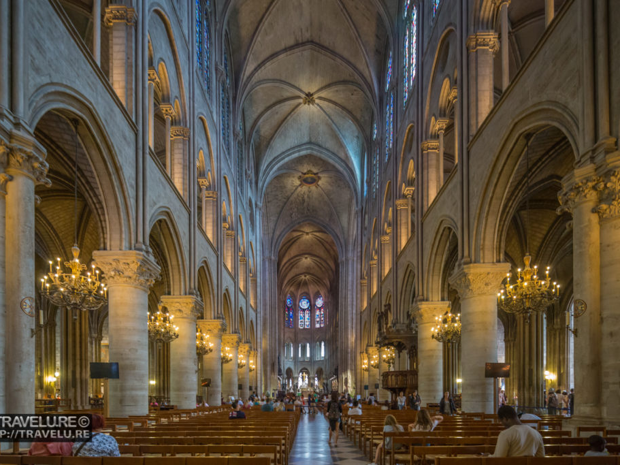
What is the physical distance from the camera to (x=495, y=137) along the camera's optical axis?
14.9 metres

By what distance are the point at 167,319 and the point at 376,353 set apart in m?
21.8

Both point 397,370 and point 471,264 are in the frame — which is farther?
point 397,370

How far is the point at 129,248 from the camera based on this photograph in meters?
14.9

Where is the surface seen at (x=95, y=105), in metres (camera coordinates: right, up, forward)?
(-4.43, 2.62, 12.70)

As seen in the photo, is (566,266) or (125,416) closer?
(125,416)

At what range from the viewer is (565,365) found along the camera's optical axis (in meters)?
30.7

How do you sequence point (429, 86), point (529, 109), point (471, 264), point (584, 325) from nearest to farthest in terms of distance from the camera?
point (584, 325), point (529, 109), point (471, 264), point (429, 86)

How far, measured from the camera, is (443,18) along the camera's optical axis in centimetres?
2025

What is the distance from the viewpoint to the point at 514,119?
13623mm

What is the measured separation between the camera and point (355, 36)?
1342 inches

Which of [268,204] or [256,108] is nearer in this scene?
[256,108]

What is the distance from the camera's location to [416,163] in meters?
23.8

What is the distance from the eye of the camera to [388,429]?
9.80 meters

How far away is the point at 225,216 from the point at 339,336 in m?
33.7

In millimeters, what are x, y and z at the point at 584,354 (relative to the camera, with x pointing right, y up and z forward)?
(4260, -1888, 9658)

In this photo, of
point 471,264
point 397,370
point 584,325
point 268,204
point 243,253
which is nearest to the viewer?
point 584,325

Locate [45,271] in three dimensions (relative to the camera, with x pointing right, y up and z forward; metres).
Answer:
(-12.00, -1.76, 27.86)

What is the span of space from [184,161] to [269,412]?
9067 millimetres

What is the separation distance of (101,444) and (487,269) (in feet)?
41.7

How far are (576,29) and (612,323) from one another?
5.13 meters

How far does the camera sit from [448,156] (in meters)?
29.2

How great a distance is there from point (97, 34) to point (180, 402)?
494 inches
